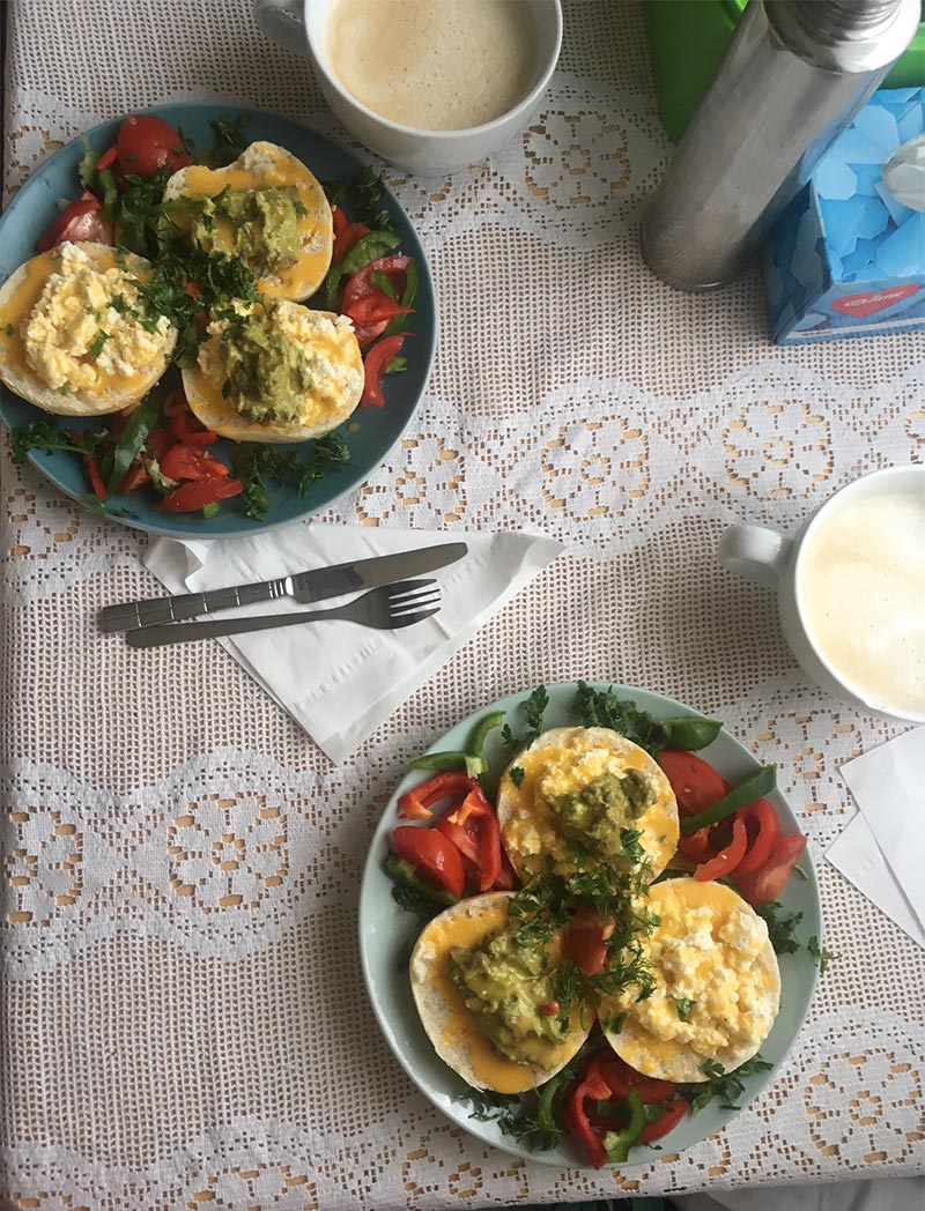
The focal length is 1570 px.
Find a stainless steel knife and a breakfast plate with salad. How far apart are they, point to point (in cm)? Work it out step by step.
Stainless steel knife: at (282, 586), depth ≈ 88.1 cm
Breakfast plate with salad: at (589, 926), depth ≈ 81.4 cm
Gap across the image ≈ 24.2 cm
Depth gap = 88.1 − 81.4 = 6.7 cm
Total distance = √(gap across the image² + depth gap²) = √(24.2² + 6.7²) = 25.1 cm
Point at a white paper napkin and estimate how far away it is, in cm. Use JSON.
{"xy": [352, 654], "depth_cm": 88.5}
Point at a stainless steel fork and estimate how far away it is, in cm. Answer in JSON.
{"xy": [360, 611], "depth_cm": 88.5}
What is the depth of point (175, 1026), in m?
0.847
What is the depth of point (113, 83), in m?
0.922
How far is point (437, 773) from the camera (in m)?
0.843
